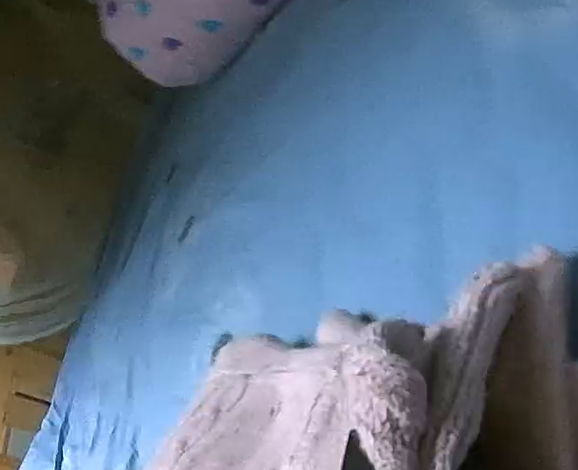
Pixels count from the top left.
what depth is the spot at column 18, row 210 at
I need it in cm.
=> The spot at column 18, row 210 sits about 131.1 cm away.
Which object, the spot at column 9, row 24 or the spot at column 281, row 141, has more distance to the camera?
=> The spot at column 9, row 24, by depth.
What's the z-distance of the spot at column 460, row 12 from the camera in cm?
=> Depth: 29.6 cm.
the camera and the spot at column 134, row 141 less than 100 cm apart?
=> no
What's the length of the vector from the spot at column 18, row 210 to the spot at column 460, row 12 in cm?
=> roughly 131.0 cm
Work out how far the spot at column 426, row 453 is from the camera's viewpoint. I need it in cm.
=> Looks like 9.5 cm.
